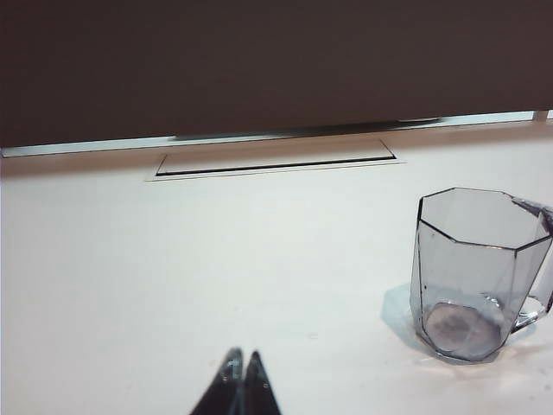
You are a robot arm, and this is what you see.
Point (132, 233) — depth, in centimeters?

about 46.3 cm

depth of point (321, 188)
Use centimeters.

about 54.1 cm

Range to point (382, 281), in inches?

about 14.2 in

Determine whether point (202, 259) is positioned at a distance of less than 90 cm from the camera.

yep

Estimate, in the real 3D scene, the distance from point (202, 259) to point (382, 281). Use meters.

about 0.182 m

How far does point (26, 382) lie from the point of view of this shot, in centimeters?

about 28.5 cm

